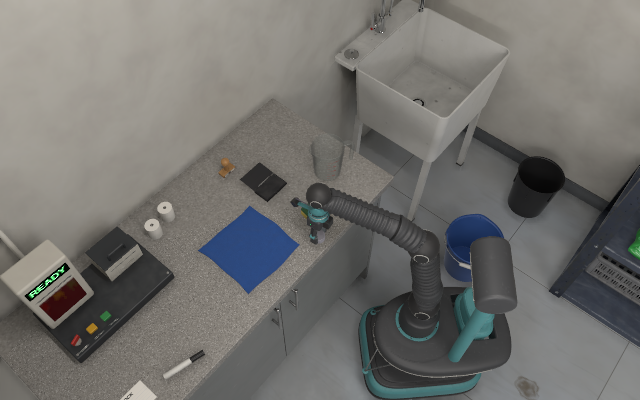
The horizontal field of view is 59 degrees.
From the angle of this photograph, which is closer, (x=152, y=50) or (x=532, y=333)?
(x=152, y=50)

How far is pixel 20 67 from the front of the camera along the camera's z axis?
135.9 cm

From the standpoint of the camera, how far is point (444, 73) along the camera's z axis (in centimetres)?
292.1

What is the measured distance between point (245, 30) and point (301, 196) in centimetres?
61.3

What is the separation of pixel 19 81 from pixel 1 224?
1.443 ft

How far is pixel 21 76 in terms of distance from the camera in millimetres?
1374

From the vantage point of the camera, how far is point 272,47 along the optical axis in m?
2.141

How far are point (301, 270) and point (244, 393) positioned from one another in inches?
28.34

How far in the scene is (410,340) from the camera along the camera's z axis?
2264 millimetres

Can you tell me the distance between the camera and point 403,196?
3.171 m

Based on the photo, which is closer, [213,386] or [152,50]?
[152,50]

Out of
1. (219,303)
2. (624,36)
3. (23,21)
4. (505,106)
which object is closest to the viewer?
(23,21)

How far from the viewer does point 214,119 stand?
6.903ft

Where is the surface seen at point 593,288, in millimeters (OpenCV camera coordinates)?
(1354, 438, 2804)

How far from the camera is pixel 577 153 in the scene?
9.784 ft

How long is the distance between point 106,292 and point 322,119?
1.419 m

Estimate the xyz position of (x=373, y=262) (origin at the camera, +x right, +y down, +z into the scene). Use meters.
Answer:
(0.278, 0.324, 2.940)

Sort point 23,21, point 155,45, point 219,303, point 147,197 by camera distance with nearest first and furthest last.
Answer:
point 23,21 → point 155,45 → point 219,303 → point 147,197

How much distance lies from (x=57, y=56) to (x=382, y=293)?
1.912 meters

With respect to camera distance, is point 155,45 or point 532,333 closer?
point 155,45

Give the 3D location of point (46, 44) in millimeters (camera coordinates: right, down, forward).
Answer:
(-666, -379, 1380)

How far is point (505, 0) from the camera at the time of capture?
8.765ft

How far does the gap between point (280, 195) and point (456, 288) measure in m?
0.884
